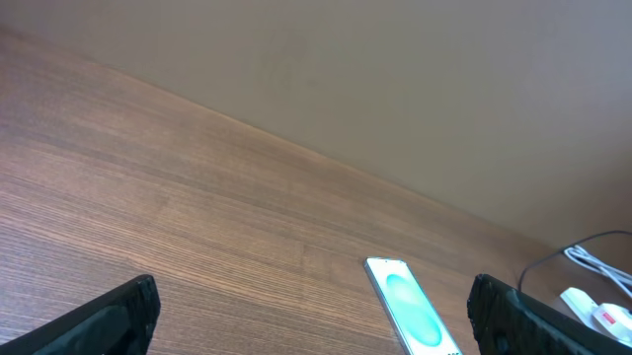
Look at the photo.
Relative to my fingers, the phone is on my right.
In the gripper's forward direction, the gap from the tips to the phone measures 161 mm.
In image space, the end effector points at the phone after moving down.
